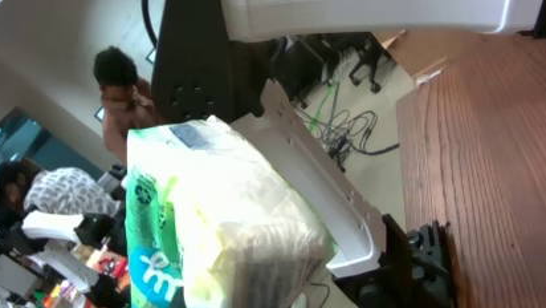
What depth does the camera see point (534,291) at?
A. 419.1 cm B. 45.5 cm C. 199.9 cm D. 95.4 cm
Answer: B. 45.5 cm
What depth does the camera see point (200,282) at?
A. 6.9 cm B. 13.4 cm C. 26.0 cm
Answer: A. 6.9 cm
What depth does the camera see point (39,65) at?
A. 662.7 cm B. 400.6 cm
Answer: B. 400.6 cm
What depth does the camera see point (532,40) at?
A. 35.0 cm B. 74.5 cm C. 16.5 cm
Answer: B. 74.5 cm
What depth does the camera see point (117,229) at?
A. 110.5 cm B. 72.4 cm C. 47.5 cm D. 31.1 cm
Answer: A. 110.5 cm
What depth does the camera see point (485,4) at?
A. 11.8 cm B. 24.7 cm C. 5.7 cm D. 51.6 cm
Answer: B. 24.7 cm
